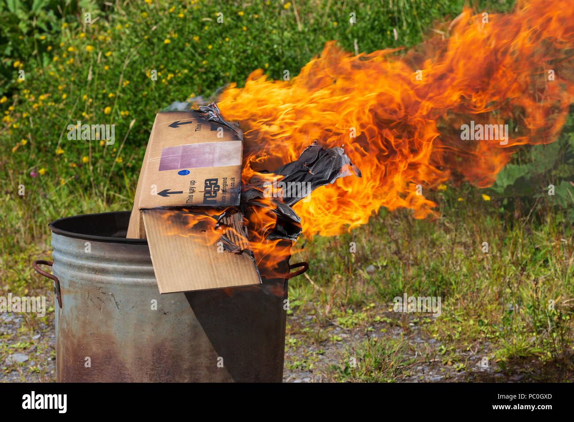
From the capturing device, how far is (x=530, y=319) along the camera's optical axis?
414cm

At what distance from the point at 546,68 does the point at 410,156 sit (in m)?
3.00

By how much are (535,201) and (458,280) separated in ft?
3.92

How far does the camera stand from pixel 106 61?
6.84m

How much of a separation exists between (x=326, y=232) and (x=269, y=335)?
70 centimetres

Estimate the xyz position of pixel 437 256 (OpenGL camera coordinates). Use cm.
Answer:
(137, -41, -496)

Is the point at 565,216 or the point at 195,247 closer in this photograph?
the point at 195,247

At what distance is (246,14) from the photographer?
22.7 ft

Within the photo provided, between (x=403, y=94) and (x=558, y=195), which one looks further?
(x=558, y=195)

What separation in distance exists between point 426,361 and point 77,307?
2.48 m

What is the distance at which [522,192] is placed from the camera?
17.0 feet

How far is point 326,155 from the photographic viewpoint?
2.81m

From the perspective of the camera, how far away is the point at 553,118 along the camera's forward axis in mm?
5430

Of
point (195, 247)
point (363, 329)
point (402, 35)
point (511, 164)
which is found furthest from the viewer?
point (402, 35)

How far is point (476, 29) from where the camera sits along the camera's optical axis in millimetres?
3344

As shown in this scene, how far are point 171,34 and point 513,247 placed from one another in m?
4.56

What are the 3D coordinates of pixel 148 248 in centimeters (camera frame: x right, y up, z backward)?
(-64, -17, -250)

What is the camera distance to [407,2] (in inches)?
301

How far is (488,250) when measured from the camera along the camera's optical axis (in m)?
4.87

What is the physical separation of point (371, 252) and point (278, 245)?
2.75 meters

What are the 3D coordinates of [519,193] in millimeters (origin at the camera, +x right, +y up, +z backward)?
(2211, 170, -5188)

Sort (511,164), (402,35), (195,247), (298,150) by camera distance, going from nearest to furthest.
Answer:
(195,247) → (298,150) → (511,164) → (402,35)
